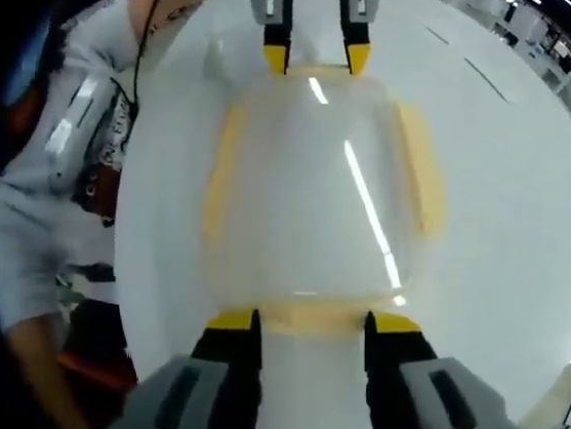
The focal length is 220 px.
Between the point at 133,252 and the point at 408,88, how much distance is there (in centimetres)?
31.5

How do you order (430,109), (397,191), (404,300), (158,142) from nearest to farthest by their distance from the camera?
(404,300) → (397,191) → (430,109) → (158,142)

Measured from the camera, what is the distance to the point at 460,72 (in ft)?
0.60

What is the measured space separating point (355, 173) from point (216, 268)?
0.386 feet

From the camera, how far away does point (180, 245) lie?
0.15m

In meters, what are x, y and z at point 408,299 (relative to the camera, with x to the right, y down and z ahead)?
(0.077, 0.055, 0.114)

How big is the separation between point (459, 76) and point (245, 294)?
1.201 ft

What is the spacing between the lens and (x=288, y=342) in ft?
0.39

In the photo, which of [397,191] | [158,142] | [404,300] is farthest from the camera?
[158,142]

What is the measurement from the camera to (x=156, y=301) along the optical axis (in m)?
0.14

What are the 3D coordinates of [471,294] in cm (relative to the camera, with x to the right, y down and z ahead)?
(13.2, 5.8, 10.5)

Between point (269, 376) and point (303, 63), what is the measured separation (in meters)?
0.30

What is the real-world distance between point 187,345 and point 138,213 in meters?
0.12

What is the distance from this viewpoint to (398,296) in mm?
116

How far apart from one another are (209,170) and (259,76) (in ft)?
0.42

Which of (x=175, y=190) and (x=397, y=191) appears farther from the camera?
(x=175, y=190)

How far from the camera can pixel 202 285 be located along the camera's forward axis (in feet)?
0.45

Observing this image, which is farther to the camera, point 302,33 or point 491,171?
point 302,33

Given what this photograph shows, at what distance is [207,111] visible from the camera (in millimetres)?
197

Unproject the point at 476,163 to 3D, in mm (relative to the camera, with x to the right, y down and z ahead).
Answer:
(172, -49, 136)

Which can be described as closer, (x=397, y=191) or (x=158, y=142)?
(x=397, y=191)

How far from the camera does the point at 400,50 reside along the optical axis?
20.4 cm

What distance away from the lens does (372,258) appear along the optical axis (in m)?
0.13
